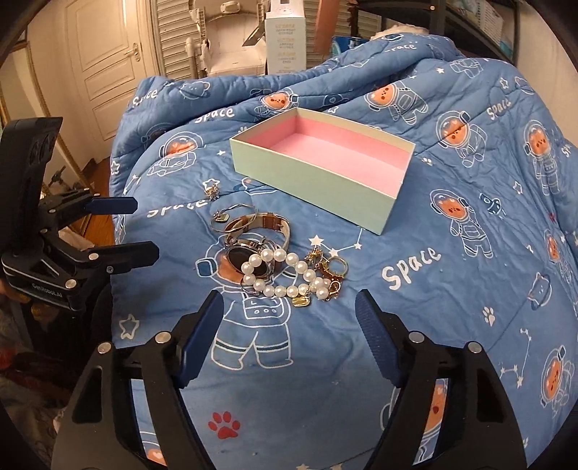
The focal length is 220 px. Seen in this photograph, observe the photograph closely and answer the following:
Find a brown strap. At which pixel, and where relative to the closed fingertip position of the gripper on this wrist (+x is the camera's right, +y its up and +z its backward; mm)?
[270,222], offset (-18, 47, -85)

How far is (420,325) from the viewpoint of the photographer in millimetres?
147

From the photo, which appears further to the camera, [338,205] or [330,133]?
[330,133]

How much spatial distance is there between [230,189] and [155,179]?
0.118 metres

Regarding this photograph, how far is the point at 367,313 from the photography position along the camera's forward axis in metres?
0.094

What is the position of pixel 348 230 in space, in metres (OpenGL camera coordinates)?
(0.059, 0.003, -0.216)

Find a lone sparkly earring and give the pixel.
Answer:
(211,190)

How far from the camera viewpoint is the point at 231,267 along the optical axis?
186mm

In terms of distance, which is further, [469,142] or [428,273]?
[469,142]

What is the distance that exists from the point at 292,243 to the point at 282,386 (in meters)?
0.125

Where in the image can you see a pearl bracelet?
(285, 274)

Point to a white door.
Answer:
[108,58]

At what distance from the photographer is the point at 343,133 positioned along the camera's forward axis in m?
0.310

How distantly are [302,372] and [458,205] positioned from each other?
287 mm

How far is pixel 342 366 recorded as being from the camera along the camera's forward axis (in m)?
0.133

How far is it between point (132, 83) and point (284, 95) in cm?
201.5

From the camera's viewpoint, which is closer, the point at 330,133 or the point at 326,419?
the point at 326,419

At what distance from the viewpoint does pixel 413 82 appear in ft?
0.890

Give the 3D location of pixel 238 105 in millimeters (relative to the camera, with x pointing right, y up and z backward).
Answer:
(-92, 235, -352)

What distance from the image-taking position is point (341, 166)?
0.291 metres

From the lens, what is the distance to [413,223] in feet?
0.719
